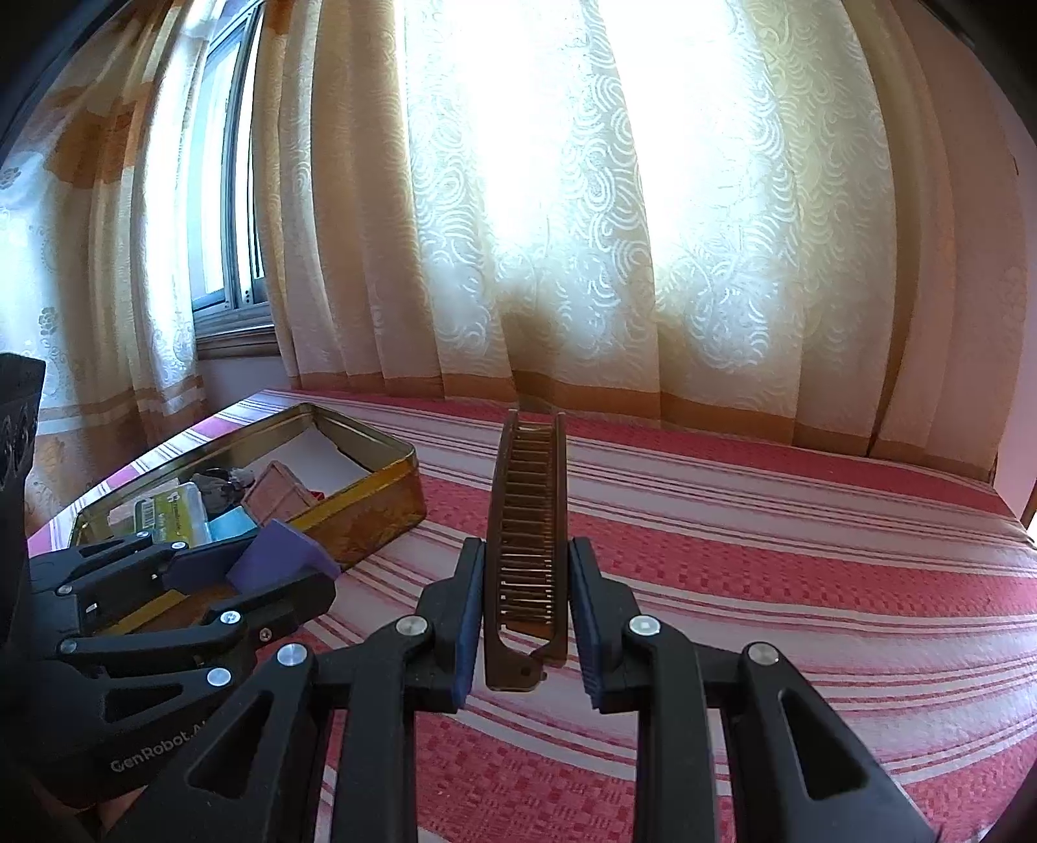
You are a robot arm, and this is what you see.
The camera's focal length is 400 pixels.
Q1. If the image is split into two equal columns numbered 0 and 1 from the left, which holds the small purple block at x=279, y=551, column 0 or column 1?
A1. column 0

Q2. Consider two statements: the brown folding comb at x=527, y=528 is to the right of the small purple block at x=279, y=551, and the brown folding comb at x=527, y=528 is to the left of the small purple block at x=279, y=551. Which statement holds, the first claim or the second claim?
A2. the first claim

